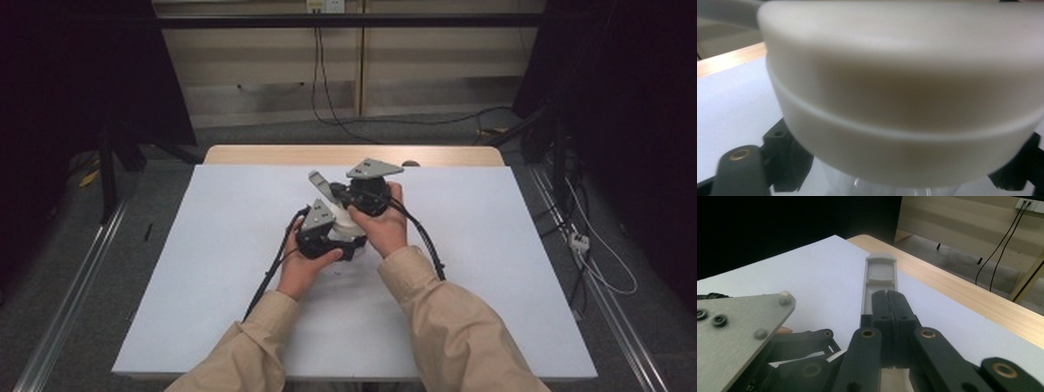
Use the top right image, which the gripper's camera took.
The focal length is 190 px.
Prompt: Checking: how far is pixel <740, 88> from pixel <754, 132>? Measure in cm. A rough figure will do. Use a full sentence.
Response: A straight line from pixel <740, 88> to pixel <754, 132> would be 7 centimetres long.

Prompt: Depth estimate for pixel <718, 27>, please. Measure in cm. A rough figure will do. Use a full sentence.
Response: In camera coordinates, pixel <718, 27> has a depth of 108 centimetres.

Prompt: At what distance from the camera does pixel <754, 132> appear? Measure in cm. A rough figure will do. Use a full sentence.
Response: Pixel <754, 132> is at a depth of 15 centimetres.

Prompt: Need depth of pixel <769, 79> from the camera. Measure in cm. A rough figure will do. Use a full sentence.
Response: Looking through the camera, pixel <769, 79> is about 21 centimetres away.

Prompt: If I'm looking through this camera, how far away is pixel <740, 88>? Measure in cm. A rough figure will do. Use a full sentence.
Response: Pixel <740, 88> is at a depth of 20 centimetres.

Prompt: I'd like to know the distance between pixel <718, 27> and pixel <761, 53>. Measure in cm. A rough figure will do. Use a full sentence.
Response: The Euclidean distance from pixel <718, 27> to pixel <761, 53> measures 109 centimetres.

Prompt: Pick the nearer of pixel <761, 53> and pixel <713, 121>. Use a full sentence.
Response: Measured from the camera, the closer of pixel <761, 53> and pixel <713, 121> is pixel <713, 121>.

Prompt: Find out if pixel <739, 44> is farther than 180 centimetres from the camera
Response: No.

